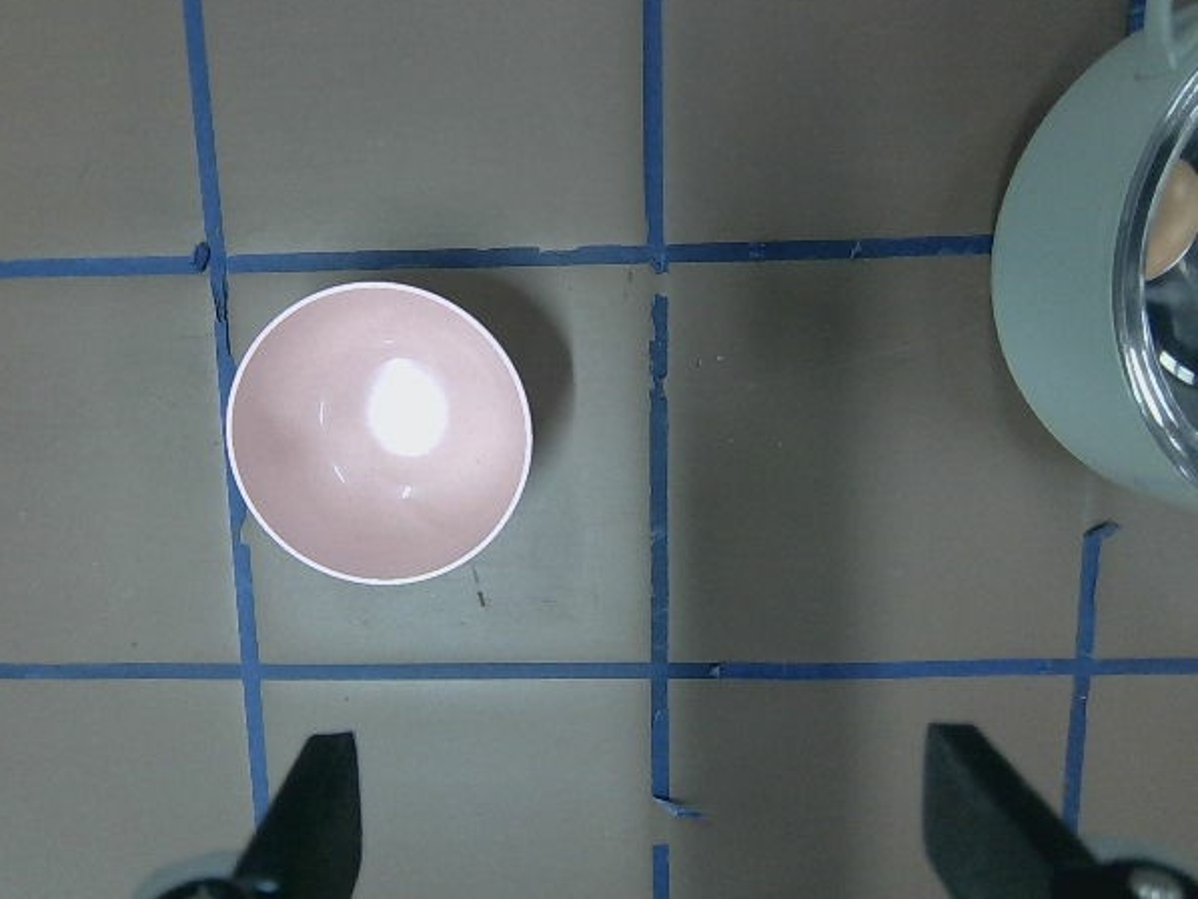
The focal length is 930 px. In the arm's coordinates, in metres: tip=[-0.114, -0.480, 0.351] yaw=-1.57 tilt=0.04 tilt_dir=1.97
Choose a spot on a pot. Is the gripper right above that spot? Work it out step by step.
Pot: at (1098, 319)
Going straight down, the gripper lands at: (612, 442)
Error right in the image ≈ 0.197 m
Error up in the image ≈ 0.066 m
Image right, in the arm's axes = (cos(yaw), sin(yaw)) = (cos(-1.57), sin(-1.57)) = (0.001, -1.000)
Image up, in the arm's axes = (-sin(yaw), cos(yaw)) = (1.000, 0.001)
Move = error right × image right + error up × image up = 0.197 × (0.001, -1.000) + 0.066 × (1.000, 0.001) = (0.066, -0.197) m
Target = tip + move = (-0.114, -0.480) + (0.066, -0.197) = (-0.048, -0.677) m
Distance to move = √(0.066² + (-0.197)²) = 0.208 m
Lined up (within 0.02 m)? 0.208 ≥ 0.02, so no
